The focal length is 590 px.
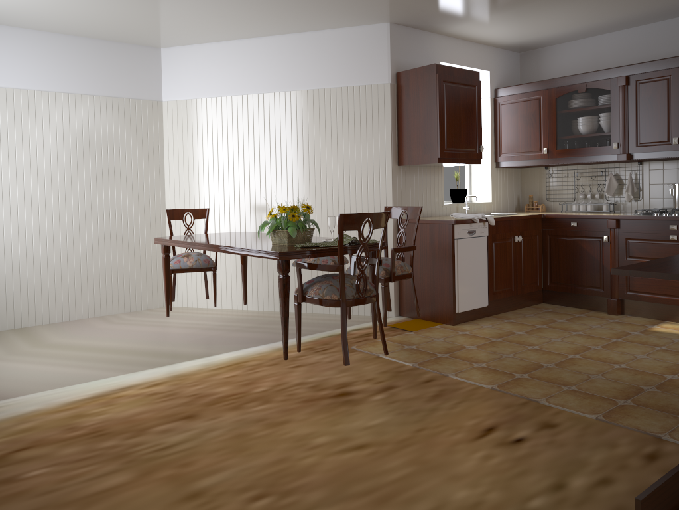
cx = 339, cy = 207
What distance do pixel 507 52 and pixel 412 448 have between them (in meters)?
4.58

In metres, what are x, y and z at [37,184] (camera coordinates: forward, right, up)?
(4.87, -2.51, 0.20)

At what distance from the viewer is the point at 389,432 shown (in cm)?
255

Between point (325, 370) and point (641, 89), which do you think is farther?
point (641, 89)

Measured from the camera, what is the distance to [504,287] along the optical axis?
4.92 metres

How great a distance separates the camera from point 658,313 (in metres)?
4.55

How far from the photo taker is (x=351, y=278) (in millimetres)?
3049

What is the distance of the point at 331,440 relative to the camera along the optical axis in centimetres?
248

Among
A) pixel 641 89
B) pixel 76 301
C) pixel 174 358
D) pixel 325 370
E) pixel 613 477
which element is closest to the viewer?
pixel 613 477

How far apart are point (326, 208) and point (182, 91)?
1.80 meters

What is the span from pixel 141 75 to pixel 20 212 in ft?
5.29

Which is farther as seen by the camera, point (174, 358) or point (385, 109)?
point (385, 109)

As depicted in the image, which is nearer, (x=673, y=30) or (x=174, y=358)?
(x=174, y=358)

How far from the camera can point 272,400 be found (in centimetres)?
298

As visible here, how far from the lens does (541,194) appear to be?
5.92 metres

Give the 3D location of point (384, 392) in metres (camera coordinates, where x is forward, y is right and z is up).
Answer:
(3.07, 0.23, -0.96)

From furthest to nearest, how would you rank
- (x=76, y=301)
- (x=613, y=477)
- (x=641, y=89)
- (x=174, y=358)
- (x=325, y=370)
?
(x=76, y=301) → (x=641, y=89) → (x=174, y=358) → (x=325, y=370) → (x=613, y=477)

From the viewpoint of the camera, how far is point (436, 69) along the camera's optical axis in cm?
458

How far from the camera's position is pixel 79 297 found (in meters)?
5.09

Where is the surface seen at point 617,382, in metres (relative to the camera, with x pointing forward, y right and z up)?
(3.11, 1.47, -0.93)

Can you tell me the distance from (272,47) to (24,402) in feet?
11.2

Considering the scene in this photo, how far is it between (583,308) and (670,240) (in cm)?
95

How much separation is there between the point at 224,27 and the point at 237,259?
203cm
